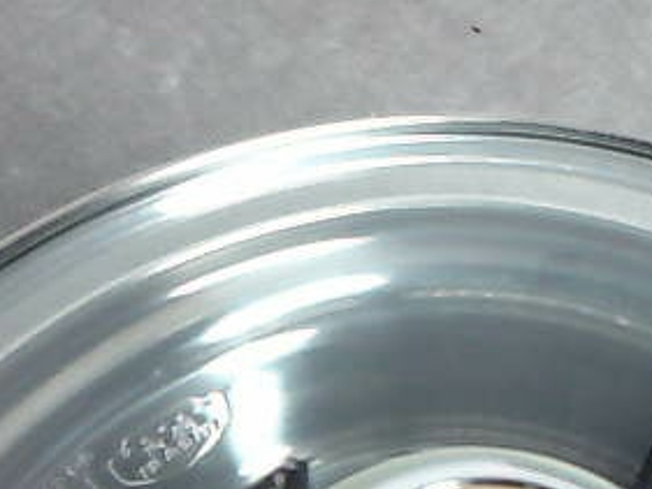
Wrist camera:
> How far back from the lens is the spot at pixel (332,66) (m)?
The camera is 0.424 m from the spot at pixel (332,66).
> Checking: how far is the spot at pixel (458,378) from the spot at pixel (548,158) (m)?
They're about 0.044 m apart.
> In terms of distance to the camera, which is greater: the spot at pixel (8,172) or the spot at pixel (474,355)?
The spot at pixel (8,172) is farther.
